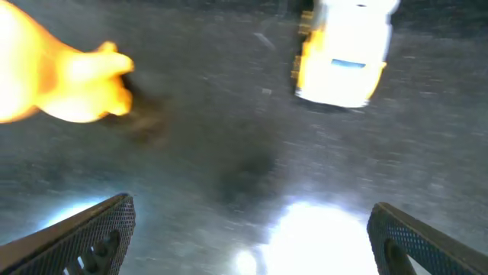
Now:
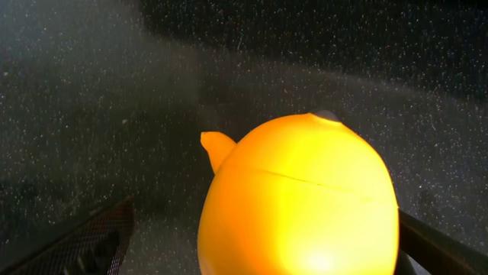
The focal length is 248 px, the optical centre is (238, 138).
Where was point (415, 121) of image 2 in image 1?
[206, 37]
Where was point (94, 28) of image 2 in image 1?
out of view
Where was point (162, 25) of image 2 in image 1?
out of view
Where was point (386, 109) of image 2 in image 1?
[186, 31]
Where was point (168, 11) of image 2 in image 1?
out of view
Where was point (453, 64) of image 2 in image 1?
out of view
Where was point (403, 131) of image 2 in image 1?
[197, 46]
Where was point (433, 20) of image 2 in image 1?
out of view
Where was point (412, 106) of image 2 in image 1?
[204, 27]
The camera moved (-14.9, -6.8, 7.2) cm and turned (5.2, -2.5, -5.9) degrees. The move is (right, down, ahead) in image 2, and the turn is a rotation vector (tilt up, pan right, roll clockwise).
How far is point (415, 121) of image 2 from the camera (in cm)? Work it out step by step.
Match in image 1: (206, 37)
Lens distortion: small
Corrected for the turn = (206, 37) rotated by (-5.2, 2.5, 5.9) degrees = (227, 61)
Shift in x = 227 - 415 = -188 px
Pixels from centre = 227 - 238 = -11 px
Depth = (focal length * move right - pixels from centre * move ahead) / shift = (248 * (-14.9) - (-11) * 7.2) / (-188) = (-3695.2 - (-79.2)) / (-188) = -3616 / (-188) = 19.2 cm
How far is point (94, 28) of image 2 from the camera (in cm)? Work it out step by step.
Match in image 1: out of view, so can't triangulate
Depth by eye ~ 23.6 cm
